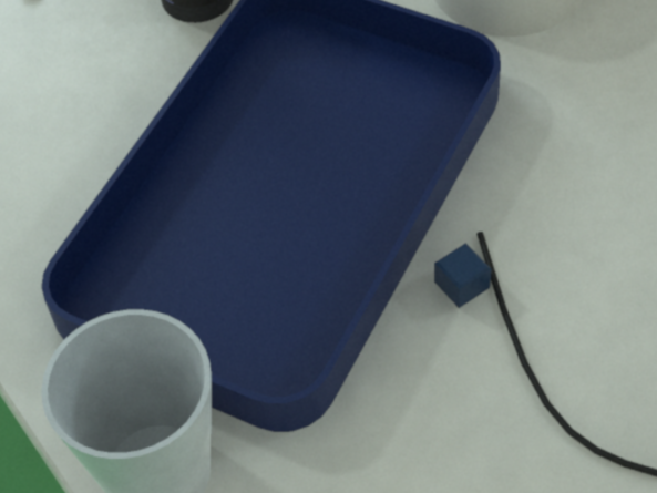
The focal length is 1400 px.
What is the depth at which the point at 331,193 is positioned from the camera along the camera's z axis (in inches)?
33.72

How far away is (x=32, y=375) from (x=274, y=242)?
0.16m

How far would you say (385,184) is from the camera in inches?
33.79

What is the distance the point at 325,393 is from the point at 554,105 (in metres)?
0.26

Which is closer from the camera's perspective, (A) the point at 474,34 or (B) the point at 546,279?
(B) the point at 546,279

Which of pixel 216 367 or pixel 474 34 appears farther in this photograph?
pixel 474 34

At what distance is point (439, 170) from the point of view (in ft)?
2.71

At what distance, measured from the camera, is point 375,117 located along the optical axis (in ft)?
2.92

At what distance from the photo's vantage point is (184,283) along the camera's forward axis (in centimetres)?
82.5

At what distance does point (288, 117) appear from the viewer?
0.89 meters

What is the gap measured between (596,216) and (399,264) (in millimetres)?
128

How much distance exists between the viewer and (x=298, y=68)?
916 mm

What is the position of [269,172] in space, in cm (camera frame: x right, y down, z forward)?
(-3.6, -4.6, 86.8)

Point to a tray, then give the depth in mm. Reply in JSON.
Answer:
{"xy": [284, 191], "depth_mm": 859}

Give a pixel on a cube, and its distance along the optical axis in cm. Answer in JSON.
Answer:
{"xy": [462, 275], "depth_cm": 79.4}

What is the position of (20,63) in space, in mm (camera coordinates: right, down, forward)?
(-206, -122, 936)

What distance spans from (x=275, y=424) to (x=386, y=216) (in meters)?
0.15

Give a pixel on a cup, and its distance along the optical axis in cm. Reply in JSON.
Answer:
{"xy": [135, 407], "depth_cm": 75.5}

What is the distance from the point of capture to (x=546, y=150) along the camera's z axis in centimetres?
87.1
